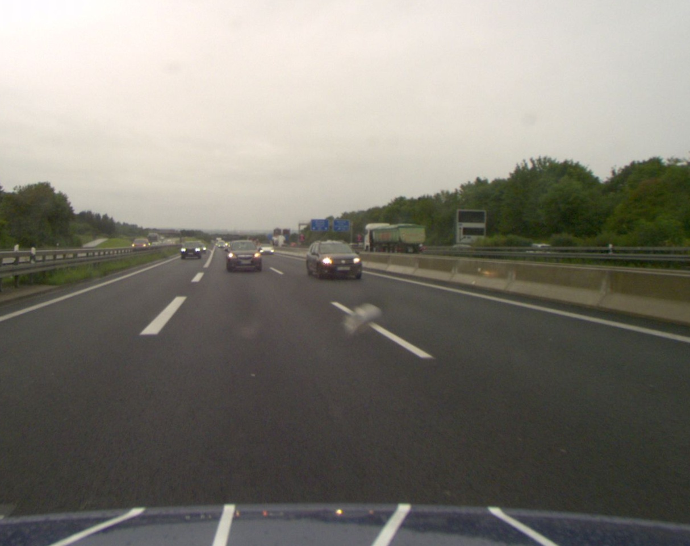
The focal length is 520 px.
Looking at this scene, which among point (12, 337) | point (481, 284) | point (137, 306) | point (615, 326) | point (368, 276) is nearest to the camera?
point (12, 337)

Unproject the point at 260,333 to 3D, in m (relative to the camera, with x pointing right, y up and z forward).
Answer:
(-1.62, -1.10, 9.32)

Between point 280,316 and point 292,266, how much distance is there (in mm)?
20234

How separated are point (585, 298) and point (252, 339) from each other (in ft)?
24.4

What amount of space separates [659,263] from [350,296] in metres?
24.8

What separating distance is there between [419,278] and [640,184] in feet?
195

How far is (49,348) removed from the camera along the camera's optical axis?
301 inches

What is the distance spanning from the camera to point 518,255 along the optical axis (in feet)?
148

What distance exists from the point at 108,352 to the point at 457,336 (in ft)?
18.9

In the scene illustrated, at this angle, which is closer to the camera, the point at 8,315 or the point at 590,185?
the point at 8,315

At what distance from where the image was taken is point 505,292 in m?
15.2

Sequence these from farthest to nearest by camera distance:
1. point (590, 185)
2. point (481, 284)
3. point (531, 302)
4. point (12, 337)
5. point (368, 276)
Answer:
1. point (590, 185)
2. point (368, 276)
3. point (481, 284)
4. point (531, 302)
5. point (12, 337)

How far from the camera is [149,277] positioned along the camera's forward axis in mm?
22770

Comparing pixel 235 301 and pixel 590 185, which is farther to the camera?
pixel 590 185

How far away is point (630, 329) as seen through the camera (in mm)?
10199

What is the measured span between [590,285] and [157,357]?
9185 millimetres

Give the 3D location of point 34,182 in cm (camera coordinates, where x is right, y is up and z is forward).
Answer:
(-4264, 1226, 6292)

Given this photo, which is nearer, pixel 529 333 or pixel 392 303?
pixel 529 333

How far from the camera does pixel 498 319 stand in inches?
437

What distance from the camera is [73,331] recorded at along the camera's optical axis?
927 centimetres

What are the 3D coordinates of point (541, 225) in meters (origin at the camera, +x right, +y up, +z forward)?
(26.93, 7.12, 83.20)

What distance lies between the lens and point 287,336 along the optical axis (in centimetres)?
905

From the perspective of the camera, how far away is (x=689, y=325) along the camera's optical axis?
9.81 metres
